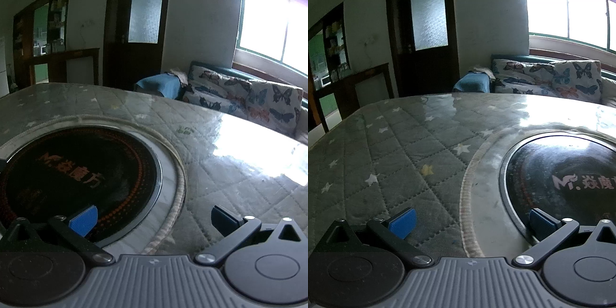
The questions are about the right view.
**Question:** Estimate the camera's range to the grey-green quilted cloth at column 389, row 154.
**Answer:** 26.1 centimeters.

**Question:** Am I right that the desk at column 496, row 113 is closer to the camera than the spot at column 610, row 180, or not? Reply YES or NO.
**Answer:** NO.

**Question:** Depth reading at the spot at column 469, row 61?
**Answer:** 173.0 centimeters.

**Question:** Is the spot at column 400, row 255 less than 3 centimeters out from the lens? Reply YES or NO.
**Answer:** NO.

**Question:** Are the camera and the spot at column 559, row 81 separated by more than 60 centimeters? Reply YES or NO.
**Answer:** YES.

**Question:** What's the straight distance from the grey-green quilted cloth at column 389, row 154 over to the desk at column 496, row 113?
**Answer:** 21.5 centimeters.

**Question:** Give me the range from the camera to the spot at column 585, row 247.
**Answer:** 5.4 centimeters.

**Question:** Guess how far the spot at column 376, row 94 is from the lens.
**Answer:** 214.4 centimeters.

